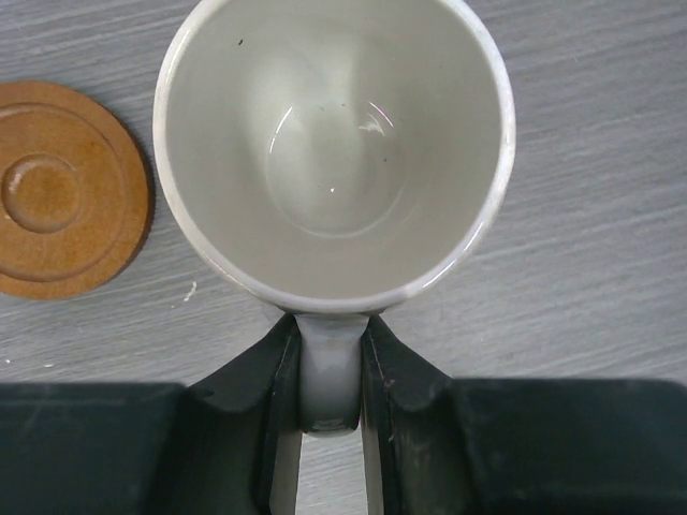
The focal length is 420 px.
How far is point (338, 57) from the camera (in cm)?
13.2
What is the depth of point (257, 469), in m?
0.067
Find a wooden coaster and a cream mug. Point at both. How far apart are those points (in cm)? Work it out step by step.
Wooden coaster: at (75, 192), depth ≈ 21.6 cm
Cream mug: at (335, 134), depth ≈ 15.6 cm
Gap in the image plane ≈ 13.5 cm
Depth gap = 21.6 - 15.6 = 6.0 cm
Straight-line distance = sqrt(gap in the image plane^2 + depth gap^2) = sqrt(13.5^2 + 6.0^2) = 14.8 cm
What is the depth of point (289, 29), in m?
0.119
